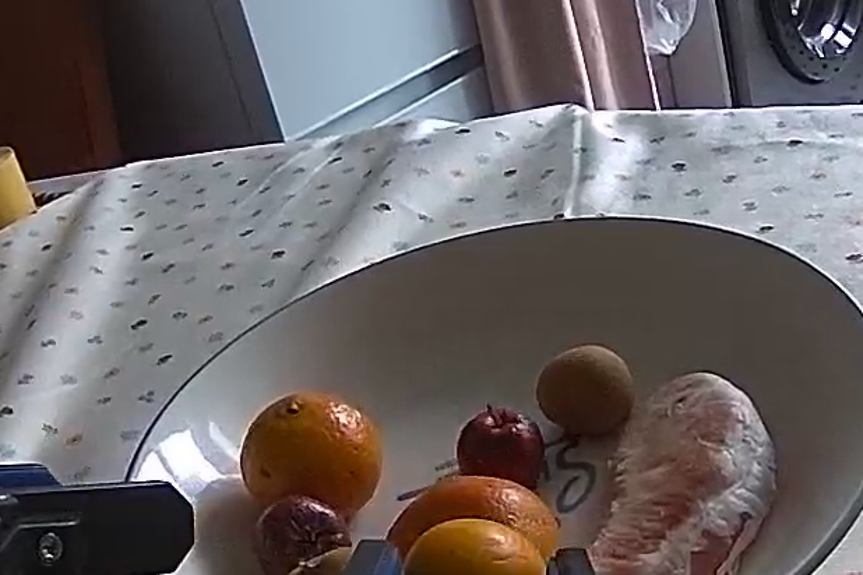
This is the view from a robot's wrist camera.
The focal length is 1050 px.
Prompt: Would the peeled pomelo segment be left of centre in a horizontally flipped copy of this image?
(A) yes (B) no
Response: A

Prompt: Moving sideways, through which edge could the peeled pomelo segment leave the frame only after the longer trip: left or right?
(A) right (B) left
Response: B

